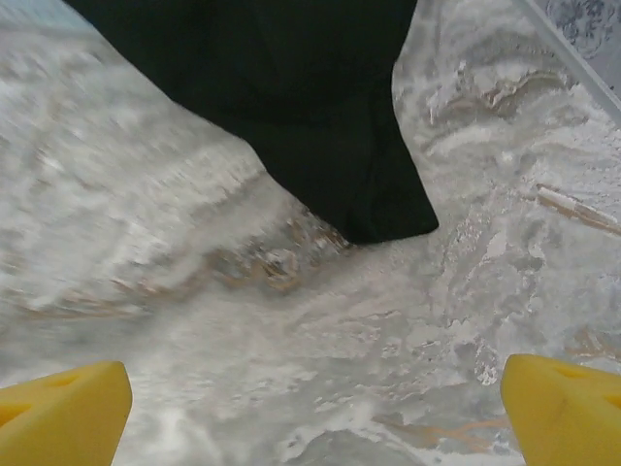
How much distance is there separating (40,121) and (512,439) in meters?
0.30

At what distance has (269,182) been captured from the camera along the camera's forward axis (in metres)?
0.21

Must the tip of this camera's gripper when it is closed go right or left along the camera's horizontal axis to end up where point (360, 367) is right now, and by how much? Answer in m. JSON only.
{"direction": "right", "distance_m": 0.021}

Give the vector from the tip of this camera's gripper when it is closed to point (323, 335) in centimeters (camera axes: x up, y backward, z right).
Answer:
(-1.2, -8.4, 0.4)

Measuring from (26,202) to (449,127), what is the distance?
242 millimetres

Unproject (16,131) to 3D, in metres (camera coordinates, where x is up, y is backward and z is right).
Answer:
(0.061, -0.225, -0.177)

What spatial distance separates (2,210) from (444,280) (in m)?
0.24

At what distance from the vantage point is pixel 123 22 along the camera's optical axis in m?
0.16

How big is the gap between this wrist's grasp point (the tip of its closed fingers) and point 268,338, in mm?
88

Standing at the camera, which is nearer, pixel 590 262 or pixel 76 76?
pixel 590 262

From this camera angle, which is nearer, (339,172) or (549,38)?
(339,172)

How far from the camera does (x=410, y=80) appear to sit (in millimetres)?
232

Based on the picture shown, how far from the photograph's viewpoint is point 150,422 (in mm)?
165

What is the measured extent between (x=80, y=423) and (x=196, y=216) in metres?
0.14

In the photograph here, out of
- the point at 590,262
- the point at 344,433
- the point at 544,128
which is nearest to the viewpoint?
the point at 344,433

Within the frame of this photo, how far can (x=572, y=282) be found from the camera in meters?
0.18

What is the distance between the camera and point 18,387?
0.08m

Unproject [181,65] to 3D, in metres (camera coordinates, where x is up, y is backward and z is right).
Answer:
(0.079, -0.176, -0.061)

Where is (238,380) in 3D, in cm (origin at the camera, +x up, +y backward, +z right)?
(-6.6, -17.1, -3.3)

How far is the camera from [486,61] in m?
0.24

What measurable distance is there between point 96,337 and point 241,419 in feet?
0.26

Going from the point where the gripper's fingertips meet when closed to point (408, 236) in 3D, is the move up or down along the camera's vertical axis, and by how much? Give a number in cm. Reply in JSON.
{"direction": "up", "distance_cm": 3.4}

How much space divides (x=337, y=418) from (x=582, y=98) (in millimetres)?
229

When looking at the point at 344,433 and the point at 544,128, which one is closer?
the point at 344,433

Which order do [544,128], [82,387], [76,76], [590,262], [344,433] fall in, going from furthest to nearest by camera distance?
[76,76] → [544,128] → [590,262] → [344,433] → [82,387]

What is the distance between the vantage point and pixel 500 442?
0.522ft

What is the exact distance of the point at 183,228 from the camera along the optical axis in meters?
0.20
